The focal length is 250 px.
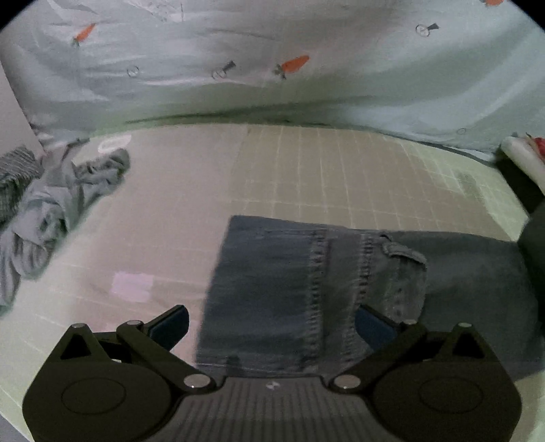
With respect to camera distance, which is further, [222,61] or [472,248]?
[222,61]

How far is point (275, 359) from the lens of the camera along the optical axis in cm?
18.6

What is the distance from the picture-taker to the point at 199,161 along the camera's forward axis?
1.426 ft

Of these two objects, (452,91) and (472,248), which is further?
(452,91)

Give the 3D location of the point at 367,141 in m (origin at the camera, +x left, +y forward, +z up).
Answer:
(-0.206, 0.494, 0.213)

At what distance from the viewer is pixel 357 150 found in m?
0.466

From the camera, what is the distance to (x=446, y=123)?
0.459 meters

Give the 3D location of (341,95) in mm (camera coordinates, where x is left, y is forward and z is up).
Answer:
(-146, 457, 304)

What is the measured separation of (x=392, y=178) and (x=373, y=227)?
14.3cm

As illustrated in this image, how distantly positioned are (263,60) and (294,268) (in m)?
0.418

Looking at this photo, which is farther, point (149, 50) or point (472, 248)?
point (149, 50)

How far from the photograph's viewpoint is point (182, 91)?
454 mm

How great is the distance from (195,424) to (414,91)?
613 millimetres

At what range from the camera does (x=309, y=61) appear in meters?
0.397

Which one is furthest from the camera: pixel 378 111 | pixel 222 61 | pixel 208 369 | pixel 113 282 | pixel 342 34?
pixel 378 111

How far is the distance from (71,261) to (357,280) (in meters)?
0.382

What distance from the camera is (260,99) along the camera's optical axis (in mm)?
477

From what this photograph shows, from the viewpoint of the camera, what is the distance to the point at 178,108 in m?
0.492

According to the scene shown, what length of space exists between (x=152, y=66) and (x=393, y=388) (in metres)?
0.598

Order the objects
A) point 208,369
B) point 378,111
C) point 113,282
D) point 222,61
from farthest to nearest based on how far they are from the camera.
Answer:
1. point 378,111
2. point 222,61
3. point 113,282
4. point 208,369

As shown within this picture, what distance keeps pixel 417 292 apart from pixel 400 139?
1.494 ft

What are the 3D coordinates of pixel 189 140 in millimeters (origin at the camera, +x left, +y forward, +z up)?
(171, 479, 205)

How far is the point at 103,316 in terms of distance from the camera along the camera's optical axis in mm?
245
